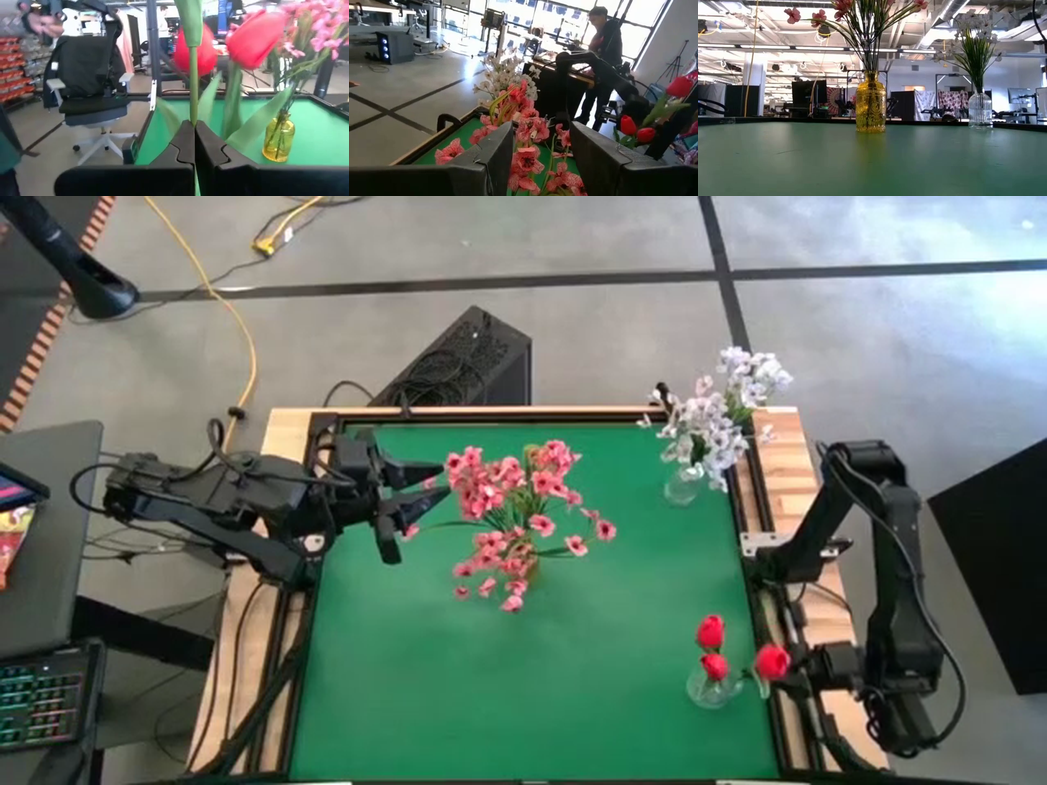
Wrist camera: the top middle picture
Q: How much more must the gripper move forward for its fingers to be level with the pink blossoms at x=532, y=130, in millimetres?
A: 90 mm
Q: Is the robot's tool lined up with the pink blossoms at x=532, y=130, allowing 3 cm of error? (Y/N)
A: N
